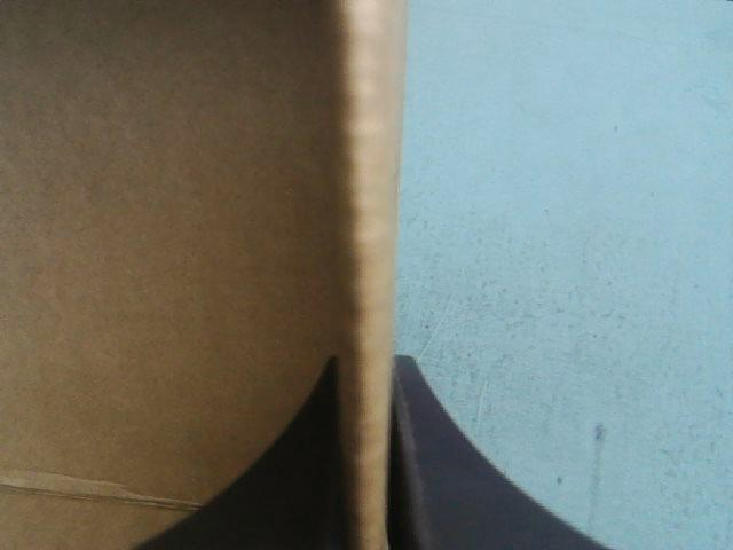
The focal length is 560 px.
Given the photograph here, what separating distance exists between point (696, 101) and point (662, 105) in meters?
0.03

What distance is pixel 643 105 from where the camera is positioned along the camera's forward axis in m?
0.43

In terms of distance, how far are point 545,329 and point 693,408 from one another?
0.320ft

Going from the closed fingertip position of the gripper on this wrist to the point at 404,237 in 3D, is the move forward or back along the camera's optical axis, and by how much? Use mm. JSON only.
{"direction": "forward", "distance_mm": 263}

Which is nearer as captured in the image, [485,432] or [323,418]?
[323,418]

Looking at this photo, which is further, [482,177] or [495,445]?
[482,177]

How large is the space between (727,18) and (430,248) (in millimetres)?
316

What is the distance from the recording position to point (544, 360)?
0.36 meters

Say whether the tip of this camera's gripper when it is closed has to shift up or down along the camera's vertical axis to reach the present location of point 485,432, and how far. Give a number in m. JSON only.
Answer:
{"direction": "down", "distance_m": 0.079}

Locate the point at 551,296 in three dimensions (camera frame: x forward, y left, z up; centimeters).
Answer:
(37.3, -12.3, -3.1)

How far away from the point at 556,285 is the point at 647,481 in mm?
126

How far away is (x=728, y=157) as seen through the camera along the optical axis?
0.41 meters

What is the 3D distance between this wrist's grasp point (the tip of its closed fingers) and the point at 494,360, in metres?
0.25

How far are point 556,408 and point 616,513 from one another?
6.5cm

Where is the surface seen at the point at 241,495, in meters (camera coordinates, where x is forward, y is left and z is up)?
(0.071, 0.015, -0.031)

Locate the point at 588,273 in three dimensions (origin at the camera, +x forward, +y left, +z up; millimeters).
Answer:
(379, -149, -17)

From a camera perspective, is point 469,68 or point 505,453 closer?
point 505,453

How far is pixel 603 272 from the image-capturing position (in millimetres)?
380

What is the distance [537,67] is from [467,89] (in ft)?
0.19

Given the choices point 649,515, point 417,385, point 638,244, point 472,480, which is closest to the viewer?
point 472,480

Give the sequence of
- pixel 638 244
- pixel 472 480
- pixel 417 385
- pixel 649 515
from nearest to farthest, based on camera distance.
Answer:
pixel 472 480
pixel 417 385
pixel 649 515
pixel 638 244

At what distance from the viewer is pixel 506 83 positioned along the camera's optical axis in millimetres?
432

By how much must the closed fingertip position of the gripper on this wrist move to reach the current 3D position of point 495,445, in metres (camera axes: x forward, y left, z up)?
(0.218, -0.077, -0.086)

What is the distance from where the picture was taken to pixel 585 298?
0.37 m

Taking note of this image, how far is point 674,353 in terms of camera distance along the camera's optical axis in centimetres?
36.1

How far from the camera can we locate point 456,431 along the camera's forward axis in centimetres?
8.8

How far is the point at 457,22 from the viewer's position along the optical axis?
17.80 inches
